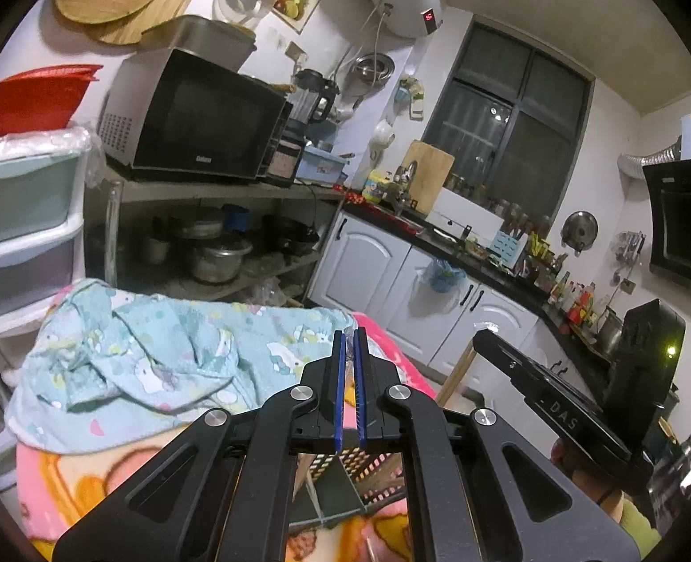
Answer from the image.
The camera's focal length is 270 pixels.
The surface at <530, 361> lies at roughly 14.5 cm from the camera.
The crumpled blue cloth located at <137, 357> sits 31.0 cm from the camera.
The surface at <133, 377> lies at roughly 28.1 cm from the camera.
